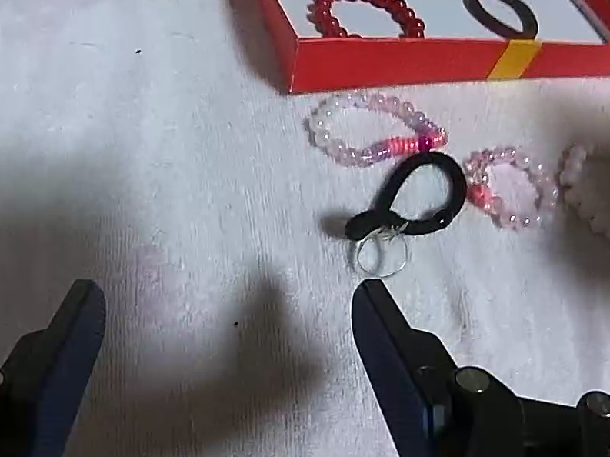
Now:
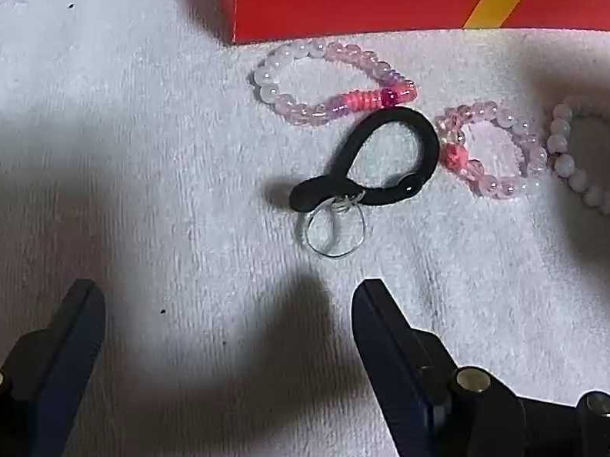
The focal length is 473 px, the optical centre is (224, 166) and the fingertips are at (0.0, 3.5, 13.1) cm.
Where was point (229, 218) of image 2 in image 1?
[291, 246]
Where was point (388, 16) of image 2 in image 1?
[423, 71]
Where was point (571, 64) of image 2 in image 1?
[583, 109]
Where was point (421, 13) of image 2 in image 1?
[450, 67]
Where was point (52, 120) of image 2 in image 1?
[129, 155]
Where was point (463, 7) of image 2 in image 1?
[487, 61]
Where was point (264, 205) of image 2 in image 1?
[321, 234]
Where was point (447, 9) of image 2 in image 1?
[473, 64]
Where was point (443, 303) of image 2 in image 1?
[470, 318]
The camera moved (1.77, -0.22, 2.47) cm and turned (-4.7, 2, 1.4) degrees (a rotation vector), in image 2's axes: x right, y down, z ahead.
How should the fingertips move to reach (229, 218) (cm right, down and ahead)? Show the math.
Same point in image 1: (291, 246)
Lens distortion: small
Without the rotation = (291, 246) rotated by (4.7, -2, -1.4) degrees = (275, 205)
Shift in x = 275 − 229 = 46 px
Pixels from centre = 275 − 224 = 51 px
Depth = (focal length × move right − pixels from centre × move ahead) ÷ shift = (473 × 1.77 − 51 × 2.47) ÷ 46 = (837.21 − 125.97) ÷ 46 = 711.24 ÷ 46 = 15.5 cm
Right of the camera = (x − centre x) × depth ÷ focal length = (229 − 224) × 15.5 ÷ 473 = 0.2 cm
Down from the camera = (y − centre y) × depth ÷ focal length = (218 − 166) × 15.5 ÷ 473 = 1.7 cm
From the fingertips = (right, down, depth) − fingertips = (0.2, 1.7, 15.5) − (0.0, 3.5, 13.1) = (0.2, -1.8, 2.4) cm
Would the fingertips close on that exact spot? no
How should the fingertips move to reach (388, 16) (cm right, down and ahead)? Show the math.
Same point in image 1: (423, 71)
Lens distortion: too large to triangulate
Depth by eye ≈ 18.4 cm
Right of the camera ≈ 6.9 cm
Down from the camera ≈ -6.3 cm
From the fingertips = (right, down, depth) − fingertips = (6.9, -6.3, 18.4) − (0.0, 3.5, 13.1) = (6.9, -9.8, 5.3) cm
Would the fingertips close on that exact spot? no
